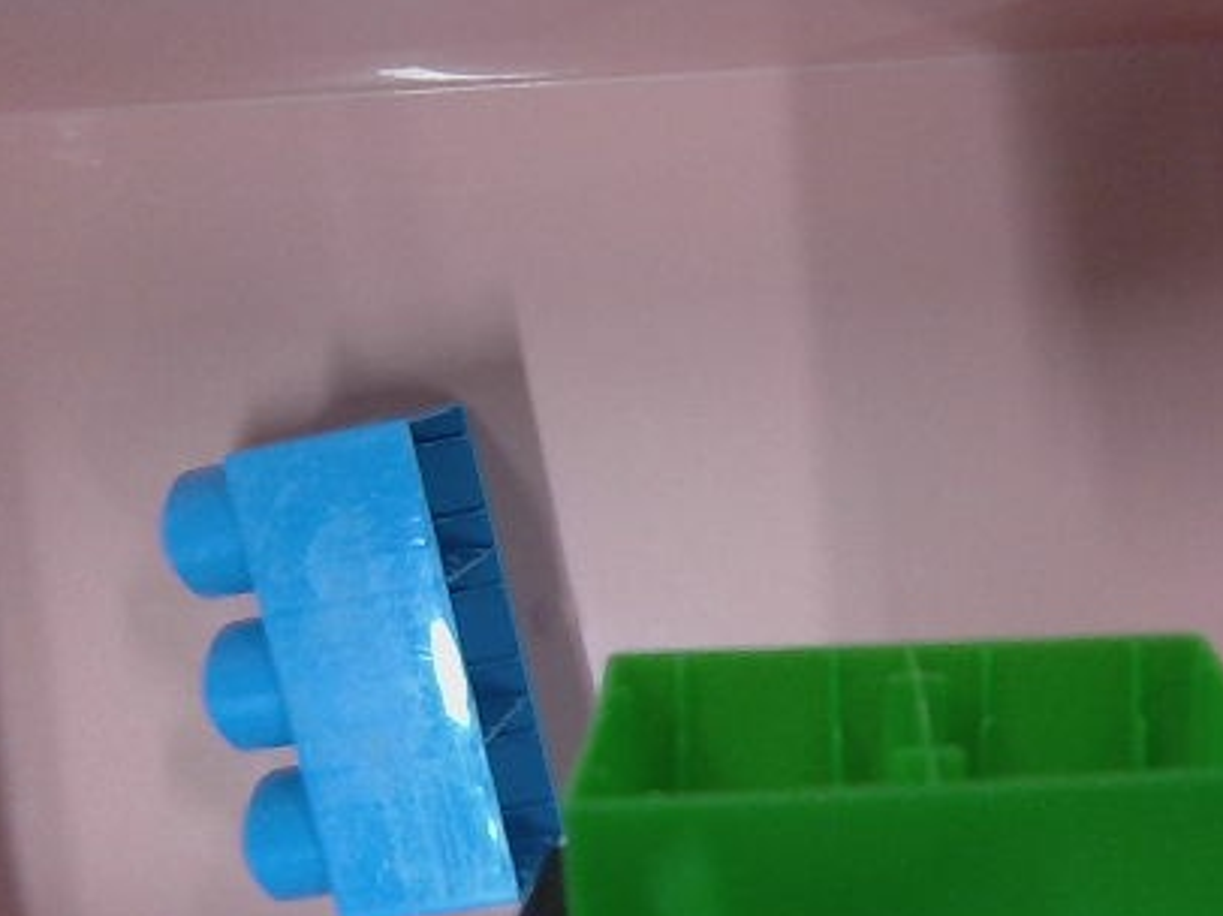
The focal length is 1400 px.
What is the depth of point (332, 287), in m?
0.289
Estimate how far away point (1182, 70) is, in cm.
27.2
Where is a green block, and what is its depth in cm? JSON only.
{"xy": [956, 881], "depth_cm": 11.7}
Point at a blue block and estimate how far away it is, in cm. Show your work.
Location: (378, 664)
Opposite edges: (306, 439), (418, 914)
Span in the image = sqrt((418 - 306)^2 + (914 - 439)^2) = 488 px
Real span: about 9.2 cm
Depth = focal length * real span / span in the image = 1400 * 9.2 / 488 = 26.4 cm
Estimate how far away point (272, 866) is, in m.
0.269
